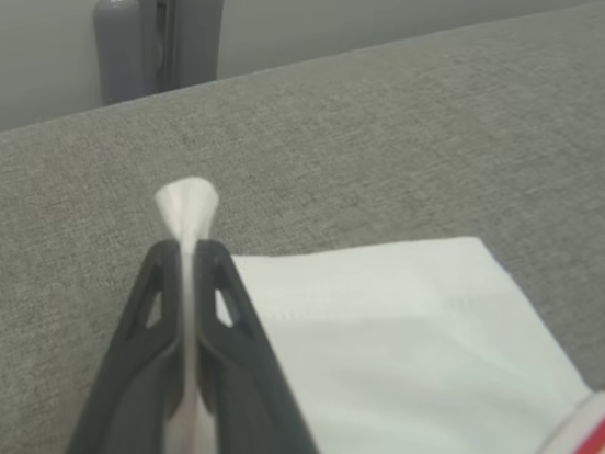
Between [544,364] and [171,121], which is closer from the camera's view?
[544,364]

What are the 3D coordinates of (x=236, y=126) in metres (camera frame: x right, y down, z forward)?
(-0.024, -0.036, 0.190)

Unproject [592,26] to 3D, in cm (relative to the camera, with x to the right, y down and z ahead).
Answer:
(14.7, -10.3, 30.1)

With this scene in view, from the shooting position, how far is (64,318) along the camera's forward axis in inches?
5.00

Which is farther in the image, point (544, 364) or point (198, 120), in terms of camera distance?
point (198, 120)

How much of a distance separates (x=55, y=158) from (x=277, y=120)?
8.0 cm

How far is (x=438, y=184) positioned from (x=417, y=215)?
0.059 ft

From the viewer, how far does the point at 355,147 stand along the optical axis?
195 millimetres

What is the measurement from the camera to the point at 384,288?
15.6cm

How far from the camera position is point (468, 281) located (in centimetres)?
16.5

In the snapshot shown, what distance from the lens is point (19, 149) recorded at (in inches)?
6.38

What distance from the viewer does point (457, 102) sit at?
226mm

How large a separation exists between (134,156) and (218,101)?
0.04m

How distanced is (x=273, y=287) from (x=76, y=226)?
0.06 metres

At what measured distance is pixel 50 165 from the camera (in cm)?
16.0

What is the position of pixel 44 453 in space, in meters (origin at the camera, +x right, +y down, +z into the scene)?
(-0.055, 0.049, 0.107)

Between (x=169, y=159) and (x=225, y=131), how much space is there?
2.6 cm

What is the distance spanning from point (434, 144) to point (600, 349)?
0.08 metres

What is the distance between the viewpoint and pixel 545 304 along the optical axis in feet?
0.55

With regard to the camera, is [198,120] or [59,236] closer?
[59,236]

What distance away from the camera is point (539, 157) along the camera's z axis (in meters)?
0.21
